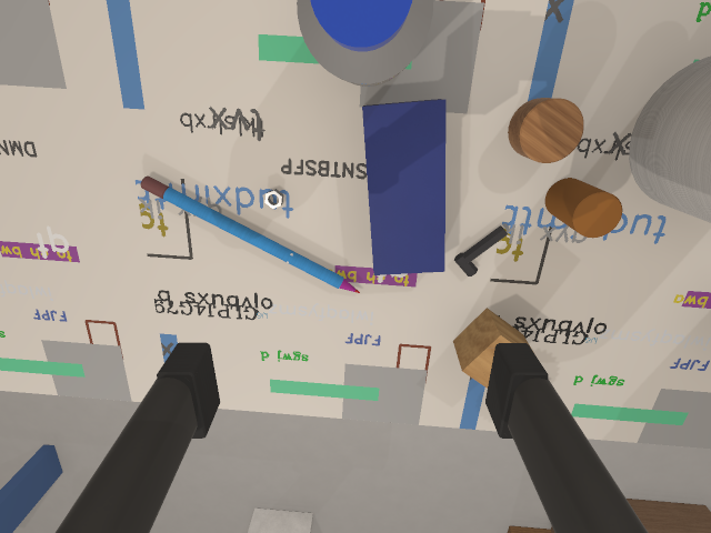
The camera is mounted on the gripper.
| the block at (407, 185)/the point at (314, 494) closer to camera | The block at (407, 185). |
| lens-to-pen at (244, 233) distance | 10 inches. |
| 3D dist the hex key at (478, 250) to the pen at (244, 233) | 6 inches. |
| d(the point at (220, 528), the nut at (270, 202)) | 79 inches. |
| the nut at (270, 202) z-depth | 9 inches. |
